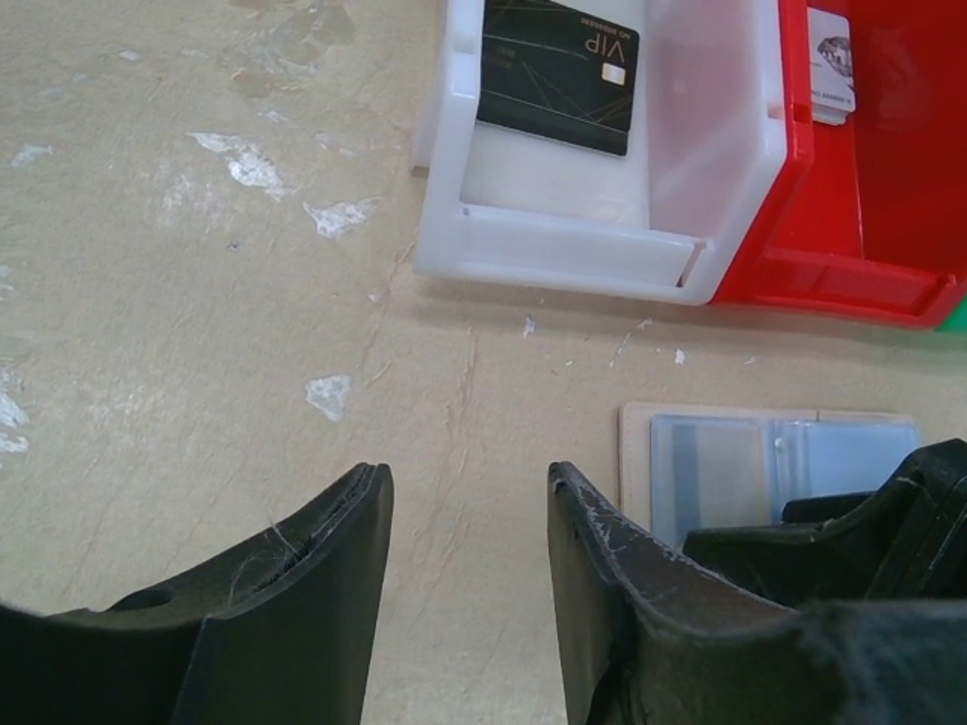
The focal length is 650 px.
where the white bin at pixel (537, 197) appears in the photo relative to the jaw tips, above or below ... Above.
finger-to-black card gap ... 0.217 metres.
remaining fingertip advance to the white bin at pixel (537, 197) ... 0.160 metres.
